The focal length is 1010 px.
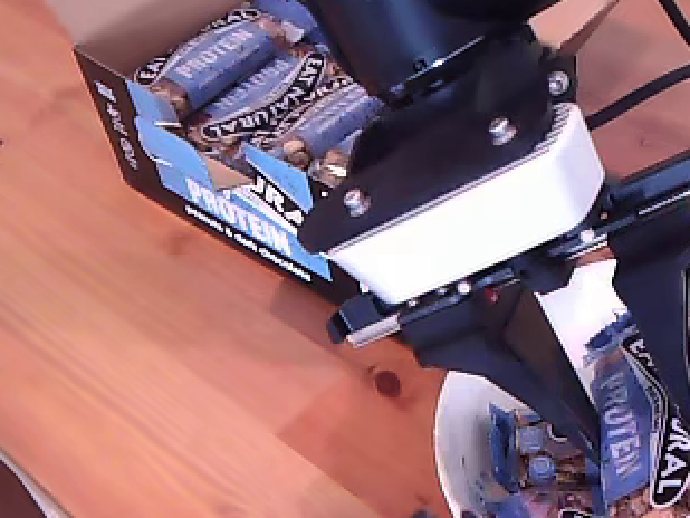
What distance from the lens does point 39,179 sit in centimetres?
63.7

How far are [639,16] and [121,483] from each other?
44.8 cm

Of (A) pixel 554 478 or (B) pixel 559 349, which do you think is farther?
(A) pixel 554 478

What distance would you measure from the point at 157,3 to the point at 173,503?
0.290 m

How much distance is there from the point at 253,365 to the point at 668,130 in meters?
0.278

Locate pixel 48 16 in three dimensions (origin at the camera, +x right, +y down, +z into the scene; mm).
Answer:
(-217, -177, 783)

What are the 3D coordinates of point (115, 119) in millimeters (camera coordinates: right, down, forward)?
(-126, -76, 580)

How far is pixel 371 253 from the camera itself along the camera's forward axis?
259mm

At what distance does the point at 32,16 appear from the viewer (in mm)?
787

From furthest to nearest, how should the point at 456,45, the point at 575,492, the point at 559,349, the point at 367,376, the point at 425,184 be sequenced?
the point at 367,376
the point at 575,492
the point at 559,349
the point at 456,45
the point at 425,184

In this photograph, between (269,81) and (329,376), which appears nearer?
(329,376)

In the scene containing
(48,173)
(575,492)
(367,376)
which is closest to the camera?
(575,492)

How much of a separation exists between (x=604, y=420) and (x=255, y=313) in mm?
222

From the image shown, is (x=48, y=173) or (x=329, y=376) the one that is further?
(x=48, y=173)

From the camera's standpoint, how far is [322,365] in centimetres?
49.3

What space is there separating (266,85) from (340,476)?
0.788 feet

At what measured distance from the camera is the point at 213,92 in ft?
1.919

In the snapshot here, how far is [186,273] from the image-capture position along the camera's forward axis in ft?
1.824

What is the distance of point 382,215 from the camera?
25.7 centimetres

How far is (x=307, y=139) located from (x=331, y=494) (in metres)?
0.184

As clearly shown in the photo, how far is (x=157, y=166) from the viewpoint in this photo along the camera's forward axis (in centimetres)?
57.0

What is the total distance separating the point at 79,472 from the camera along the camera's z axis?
1.539 ft

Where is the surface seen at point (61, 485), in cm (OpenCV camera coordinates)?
(-12.8, 10.3, 46.5)
